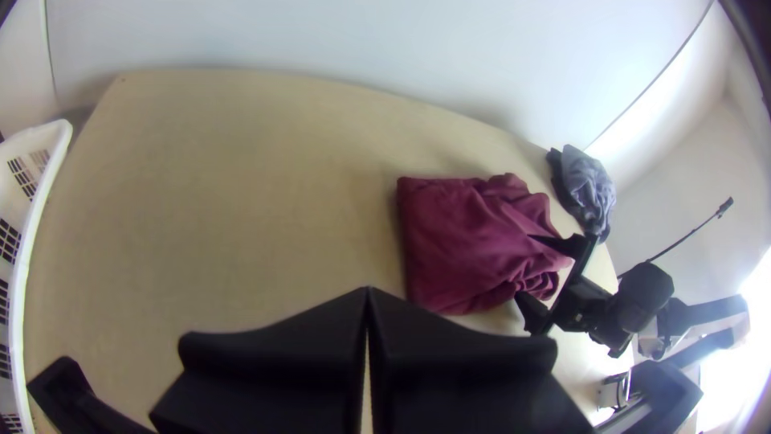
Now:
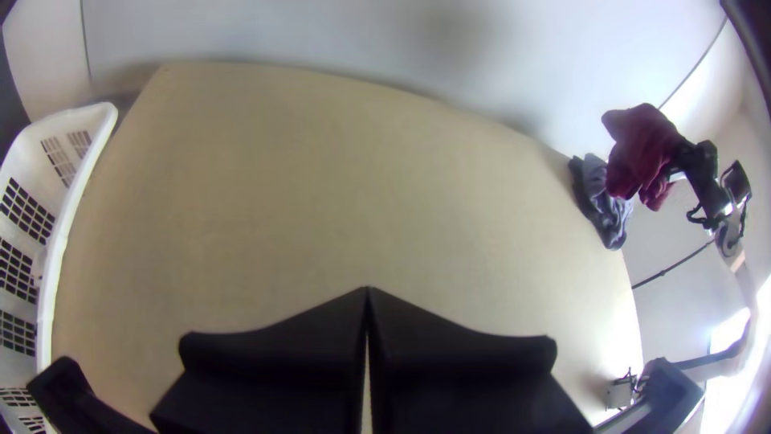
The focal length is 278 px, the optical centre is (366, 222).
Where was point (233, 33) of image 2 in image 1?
[194, 37]
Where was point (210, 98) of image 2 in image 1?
[167, 106]
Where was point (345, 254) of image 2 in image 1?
[307, 267]
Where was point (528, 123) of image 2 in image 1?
[501, 117]
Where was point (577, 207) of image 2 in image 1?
[557, 201]
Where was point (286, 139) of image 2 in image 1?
[242, 145]
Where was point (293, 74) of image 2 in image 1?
[253, 76]
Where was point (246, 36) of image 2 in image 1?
[206, 40]
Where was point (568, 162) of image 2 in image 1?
[545, 155]
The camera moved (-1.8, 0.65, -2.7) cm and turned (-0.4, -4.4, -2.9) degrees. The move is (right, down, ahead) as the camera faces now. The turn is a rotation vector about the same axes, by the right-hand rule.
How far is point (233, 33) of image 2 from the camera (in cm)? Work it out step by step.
Match in image 1: (194, 37)
Lens distortion: too large to triangulate
Depth ≈ 43.9 cm
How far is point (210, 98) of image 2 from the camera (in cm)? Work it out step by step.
Match in image 1: (167, 106)
Lens distortion: too large to triangulate
Depth ≈ 35.5 cm
